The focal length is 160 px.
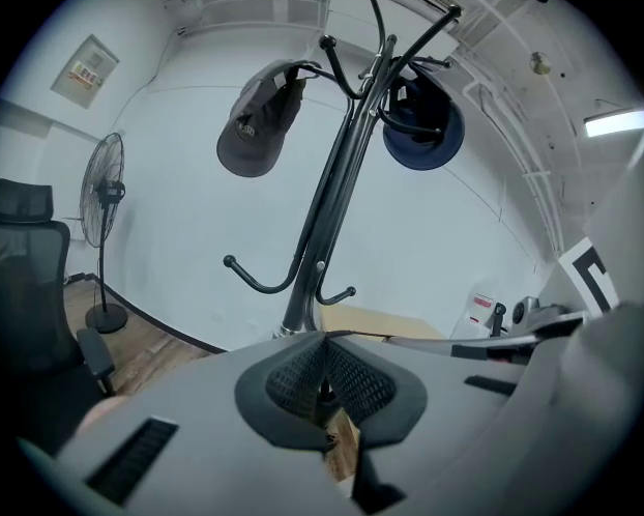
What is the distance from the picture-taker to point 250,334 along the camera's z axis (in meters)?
1.121

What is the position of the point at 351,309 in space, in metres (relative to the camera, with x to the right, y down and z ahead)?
(0.223, 0.390, 1.146)

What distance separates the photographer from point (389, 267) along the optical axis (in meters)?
1.208

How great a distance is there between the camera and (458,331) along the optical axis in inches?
56.55

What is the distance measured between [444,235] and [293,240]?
1.390 meters

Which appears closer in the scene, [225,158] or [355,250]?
[225,158]

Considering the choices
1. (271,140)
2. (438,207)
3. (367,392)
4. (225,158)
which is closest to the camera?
(367,392)

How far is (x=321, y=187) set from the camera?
22.1cm

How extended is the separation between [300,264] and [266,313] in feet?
3.464

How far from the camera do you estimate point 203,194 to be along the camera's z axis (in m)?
0.931

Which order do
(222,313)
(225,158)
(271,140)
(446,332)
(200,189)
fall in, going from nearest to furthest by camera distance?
(225,158), (271,140), (200,189), (222,313), (446,332)

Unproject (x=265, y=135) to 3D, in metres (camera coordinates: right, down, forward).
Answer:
(-0.124, -0.268, 0.281)

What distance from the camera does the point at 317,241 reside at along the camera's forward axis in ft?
0.689

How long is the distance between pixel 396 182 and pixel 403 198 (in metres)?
0.141

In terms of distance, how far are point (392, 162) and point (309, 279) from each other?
136.9 centimetres

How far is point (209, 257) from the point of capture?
0.990m

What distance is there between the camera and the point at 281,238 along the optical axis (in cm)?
105.0

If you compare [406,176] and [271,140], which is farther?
[406,176]

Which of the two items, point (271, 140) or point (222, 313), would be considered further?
point (222, 313)

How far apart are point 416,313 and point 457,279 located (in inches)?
24.41

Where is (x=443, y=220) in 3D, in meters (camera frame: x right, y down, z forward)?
(1.158, -0.361, 1.252)

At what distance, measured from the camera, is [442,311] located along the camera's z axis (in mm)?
1389

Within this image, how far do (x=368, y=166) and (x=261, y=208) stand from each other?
2.824 ft
